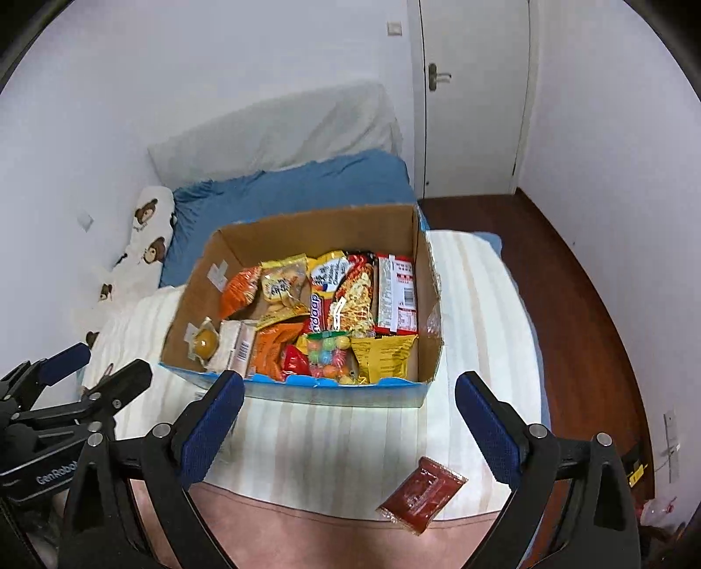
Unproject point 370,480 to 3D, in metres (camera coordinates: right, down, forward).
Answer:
(0.024, 0.262, 0.323)

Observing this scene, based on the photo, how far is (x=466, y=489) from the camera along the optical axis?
0.953ft

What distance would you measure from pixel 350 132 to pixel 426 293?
1.763 m

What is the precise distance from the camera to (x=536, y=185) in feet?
6.189

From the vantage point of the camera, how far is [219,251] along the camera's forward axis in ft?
1.667

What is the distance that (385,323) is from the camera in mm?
431

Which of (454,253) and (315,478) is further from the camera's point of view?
(454,253)

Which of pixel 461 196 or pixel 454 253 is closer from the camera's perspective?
pixel 454 253

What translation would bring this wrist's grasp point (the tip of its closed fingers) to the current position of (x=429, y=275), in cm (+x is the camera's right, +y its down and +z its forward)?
(10.5, -6.7, 24.0)

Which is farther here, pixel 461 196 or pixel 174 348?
pixel 461 196

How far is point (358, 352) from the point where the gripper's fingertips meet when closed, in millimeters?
260

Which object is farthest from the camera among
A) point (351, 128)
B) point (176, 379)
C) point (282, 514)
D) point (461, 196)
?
point (461, 196)

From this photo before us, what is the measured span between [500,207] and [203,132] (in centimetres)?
245.0

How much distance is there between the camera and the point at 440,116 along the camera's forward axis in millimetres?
1700

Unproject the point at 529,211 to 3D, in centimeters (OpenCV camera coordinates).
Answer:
(156.1, -75.7, 194.2)

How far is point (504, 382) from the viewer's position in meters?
0.360

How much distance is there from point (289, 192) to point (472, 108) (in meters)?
1.596

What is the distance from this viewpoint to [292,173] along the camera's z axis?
1.725 m

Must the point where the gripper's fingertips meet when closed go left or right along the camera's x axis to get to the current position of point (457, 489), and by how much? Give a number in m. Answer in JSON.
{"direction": "right", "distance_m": 0.143}

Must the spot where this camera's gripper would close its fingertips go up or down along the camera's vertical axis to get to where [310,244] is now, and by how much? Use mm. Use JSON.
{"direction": "up", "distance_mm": 139}

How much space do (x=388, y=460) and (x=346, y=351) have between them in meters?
0.176

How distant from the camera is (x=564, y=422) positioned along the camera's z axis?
100.8 centimetres

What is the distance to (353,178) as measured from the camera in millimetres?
1618

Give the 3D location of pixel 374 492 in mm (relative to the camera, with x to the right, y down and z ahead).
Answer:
(30, 278, 312)

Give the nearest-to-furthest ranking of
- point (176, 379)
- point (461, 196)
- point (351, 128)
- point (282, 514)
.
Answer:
point (282, 514) < point (176, 379) < point (351, 128) < point (461, 196)

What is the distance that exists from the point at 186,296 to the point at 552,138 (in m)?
2.465

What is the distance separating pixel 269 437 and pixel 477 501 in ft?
1.093
